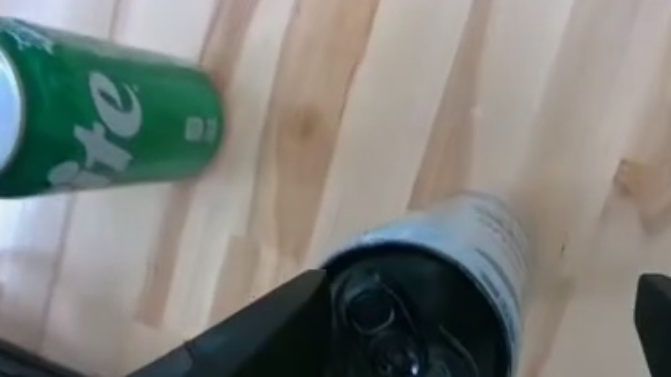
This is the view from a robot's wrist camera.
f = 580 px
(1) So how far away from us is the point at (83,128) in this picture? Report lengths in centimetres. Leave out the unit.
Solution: 23
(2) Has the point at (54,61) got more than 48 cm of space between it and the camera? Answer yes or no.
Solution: no
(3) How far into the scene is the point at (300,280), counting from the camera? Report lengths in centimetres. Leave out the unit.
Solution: 10
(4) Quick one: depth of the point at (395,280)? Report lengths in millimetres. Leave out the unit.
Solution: 131
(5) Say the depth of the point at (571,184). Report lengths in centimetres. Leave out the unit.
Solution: 26
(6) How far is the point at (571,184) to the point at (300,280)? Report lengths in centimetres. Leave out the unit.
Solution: 20
